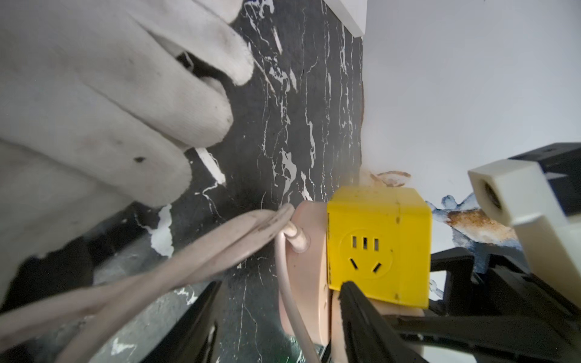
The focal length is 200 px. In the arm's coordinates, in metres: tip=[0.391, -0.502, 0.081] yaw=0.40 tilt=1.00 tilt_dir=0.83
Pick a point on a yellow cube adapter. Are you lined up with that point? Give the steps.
Yellow cube adapter: pixel (380, 220)
Spot straight below the gripper: (204, 254)
Error right in the picture ≈ 0.055 m
Error up in the picture ≈ 0.025 m
Picture right, in the arm's axes = (cos(yaw), sin(yaw)) = (cos(0.40), sin(0.40)) = (0.921, 0.389)
Picture up, in the arm's axes = (-sin(yaw), cos(yaw)) = (-0.389, 0.921)
Move = error right * picture right + error up * picture up = 0.055 * (0.921, 0.389) + 0.025 * (-0.389, 0.921) = (0.041, 0.044) m
Goal = tip + move = (0.391, -0.502) + (0.041, 0.044) = (0.432, -0.458) m
Length of the move = sqrt(0.041^2 + 0.044^2) = 0.060 m
Lined up (within 0.02 m)? 0.060 >= 0.02, so no
